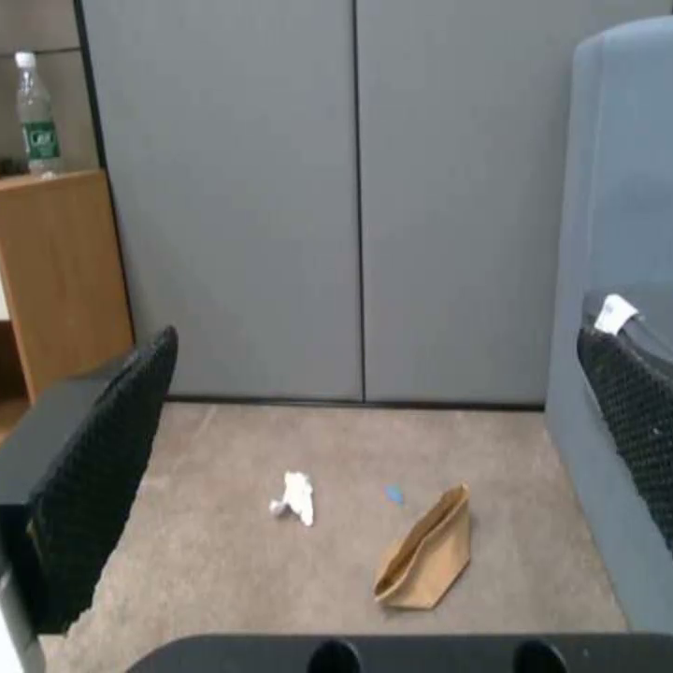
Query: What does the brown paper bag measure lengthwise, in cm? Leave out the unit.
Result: 20.5
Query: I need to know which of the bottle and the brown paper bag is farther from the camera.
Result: bottle
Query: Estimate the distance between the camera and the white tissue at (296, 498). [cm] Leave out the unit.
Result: 84.9
